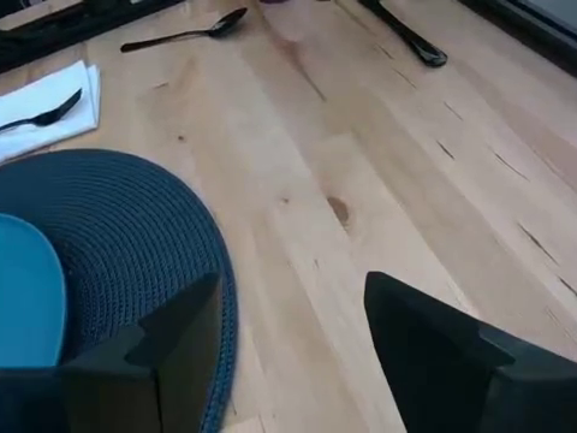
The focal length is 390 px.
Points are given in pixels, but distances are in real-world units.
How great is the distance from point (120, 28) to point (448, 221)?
0.492 m

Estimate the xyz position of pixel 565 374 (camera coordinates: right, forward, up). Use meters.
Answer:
(0.039, 0.058, -0.022)

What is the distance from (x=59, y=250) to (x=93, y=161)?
0.097m

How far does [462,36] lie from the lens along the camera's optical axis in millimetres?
389

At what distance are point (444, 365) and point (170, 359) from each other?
0.156ft

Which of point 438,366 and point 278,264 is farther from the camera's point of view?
point 278,264

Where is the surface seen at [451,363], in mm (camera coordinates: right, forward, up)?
(28, 69, -25)

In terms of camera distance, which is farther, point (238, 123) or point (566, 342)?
point (238, 123)

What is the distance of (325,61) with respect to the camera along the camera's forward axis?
40.0cm

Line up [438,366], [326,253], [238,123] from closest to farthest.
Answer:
[438,366] → [326,253] → [238,123]

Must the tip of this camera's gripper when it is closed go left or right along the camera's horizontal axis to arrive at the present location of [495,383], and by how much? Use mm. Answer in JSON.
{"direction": "right", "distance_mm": 29}

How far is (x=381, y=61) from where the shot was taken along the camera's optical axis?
38.6 cm

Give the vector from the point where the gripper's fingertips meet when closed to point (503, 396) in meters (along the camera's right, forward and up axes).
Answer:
(0.029, -0.052, -0.007)

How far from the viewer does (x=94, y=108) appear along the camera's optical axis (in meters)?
0.412

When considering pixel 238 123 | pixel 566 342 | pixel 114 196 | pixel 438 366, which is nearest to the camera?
pixel 438 366

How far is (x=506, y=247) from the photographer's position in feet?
0.854

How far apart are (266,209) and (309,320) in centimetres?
9.5

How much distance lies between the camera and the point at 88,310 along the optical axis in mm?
272

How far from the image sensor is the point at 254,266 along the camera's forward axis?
0.908ft

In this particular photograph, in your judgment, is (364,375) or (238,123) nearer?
(364,375)

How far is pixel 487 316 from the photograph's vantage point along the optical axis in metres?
0.237

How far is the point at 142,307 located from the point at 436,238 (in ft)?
0.683

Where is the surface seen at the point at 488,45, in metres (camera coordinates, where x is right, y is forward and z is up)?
(0.184, 0.376, 0.159)

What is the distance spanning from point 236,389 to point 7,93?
0.485 meters

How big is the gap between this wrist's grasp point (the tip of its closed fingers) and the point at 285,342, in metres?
0.146

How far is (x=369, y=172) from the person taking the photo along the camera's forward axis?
0.311 m

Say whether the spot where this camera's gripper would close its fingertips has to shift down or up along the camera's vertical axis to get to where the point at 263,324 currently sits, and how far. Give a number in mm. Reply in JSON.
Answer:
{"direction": "down", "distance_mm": 51}
